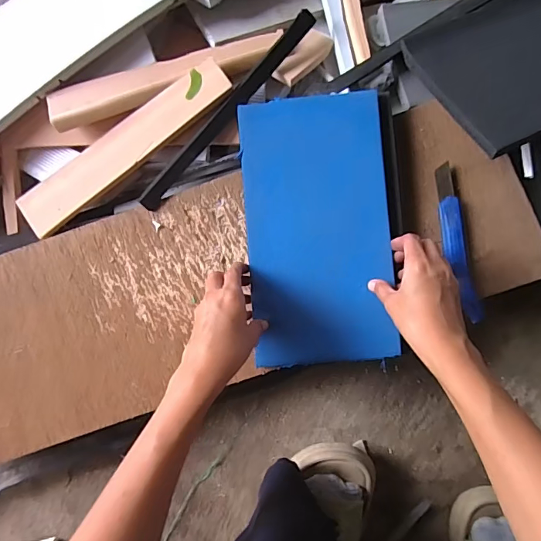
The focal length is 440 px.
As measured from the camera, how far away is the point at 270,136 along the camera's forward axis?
1.545 ft

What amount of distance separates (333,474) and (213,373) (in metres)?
0.240

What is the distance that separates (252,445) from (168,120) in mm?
399

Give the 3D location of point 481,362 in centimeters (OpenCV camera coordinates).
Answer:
(16.7, 7.3, 34.6)

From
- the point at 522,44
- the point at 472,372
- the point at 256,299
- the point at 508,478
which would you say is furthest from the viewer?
the point at 522,44

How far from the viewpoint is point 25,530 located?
54.2 centimetres

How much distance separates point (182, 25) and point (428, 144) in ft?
1.087

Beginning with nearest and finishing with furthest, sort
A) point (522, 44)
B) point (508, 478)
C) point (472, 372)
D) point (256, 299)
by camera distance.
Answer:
point (508, 478)
point (472, 372)
point (256, 299)
point (522, 44)

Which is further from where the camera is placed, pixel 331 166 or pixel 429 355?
pixel 331 166

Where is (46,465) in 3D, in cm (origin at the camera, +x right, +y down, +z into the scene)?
(-27.3, 23.8, 53.1)

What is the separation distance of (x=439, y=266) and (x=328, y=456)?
251 millimetres

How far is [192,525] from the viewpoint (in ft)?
1.760

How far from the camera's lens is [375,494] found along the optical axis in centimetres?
50.3

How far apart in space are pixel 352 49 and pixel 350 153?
140 millimetres

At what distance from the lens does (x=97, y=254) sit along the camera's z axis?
50.2 centimetres

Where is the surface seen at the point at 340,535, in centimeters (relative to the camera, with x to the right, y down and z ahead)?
(7.4, 28.2, 46.3)

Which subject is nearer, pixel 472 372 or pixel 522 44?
pixel 472 372

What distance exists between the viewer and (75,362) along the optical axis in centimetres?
49.3

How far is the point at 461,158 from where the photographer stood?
0.479 m

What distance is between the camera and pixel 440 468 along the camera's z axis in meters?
0.518

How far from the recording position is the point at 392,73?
1.702 feet

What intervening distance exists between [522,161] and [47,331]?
560 mm

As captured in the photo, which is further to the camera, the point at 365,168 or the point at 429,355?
the point at 365,168
